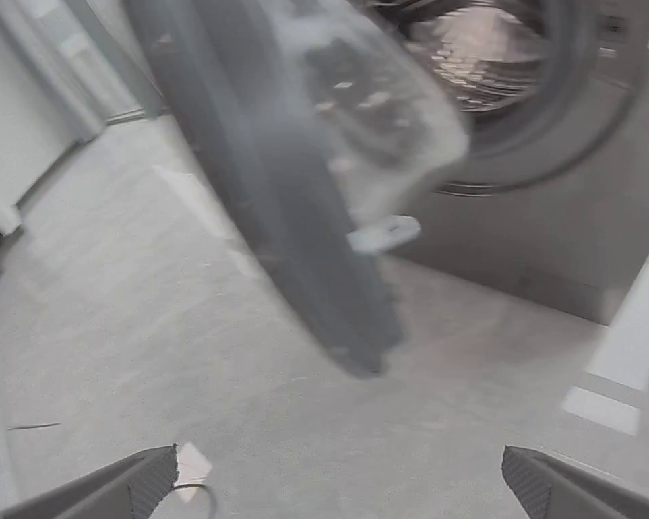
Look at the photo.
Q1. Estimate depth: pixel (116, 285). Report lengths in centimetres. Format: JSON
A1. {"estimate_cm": 114.0}

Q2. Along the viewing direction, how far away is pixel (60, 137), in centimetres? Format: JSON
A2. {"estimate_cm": 289.7}

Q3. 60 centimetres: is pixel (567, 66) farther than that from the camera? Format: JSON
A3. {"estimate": false}

